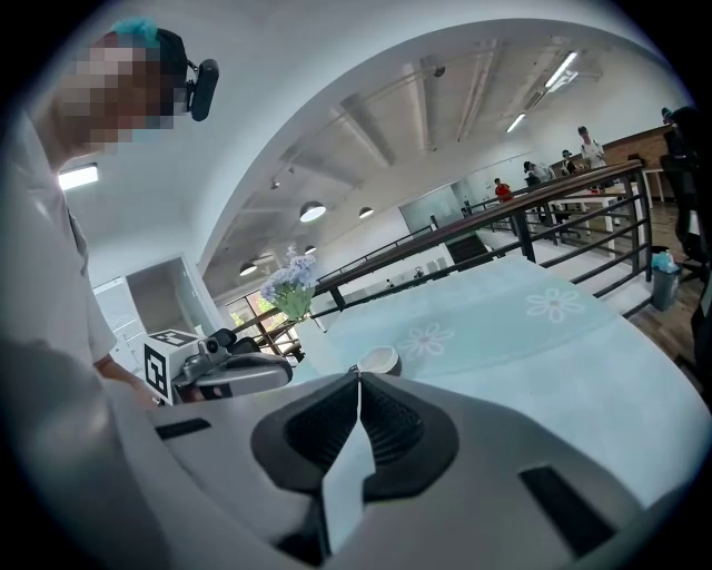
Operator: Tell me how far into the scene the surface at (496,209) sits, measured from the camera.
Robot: 70.4 centimetres.
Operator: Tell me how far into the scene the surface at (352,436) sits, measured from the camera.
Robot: 26.8 centimetres.
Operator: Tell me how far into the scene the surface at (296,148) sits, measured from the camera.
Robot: 248.3 centimetres.
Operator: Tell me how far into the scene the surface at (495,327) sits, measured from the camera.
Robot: 34.7 centimetres.
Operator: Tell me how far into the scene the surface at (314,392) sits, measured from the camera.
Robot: 7.9 centimetres.
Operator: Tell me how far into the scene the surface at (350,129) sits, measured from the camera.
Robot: 259.2 centimetres.
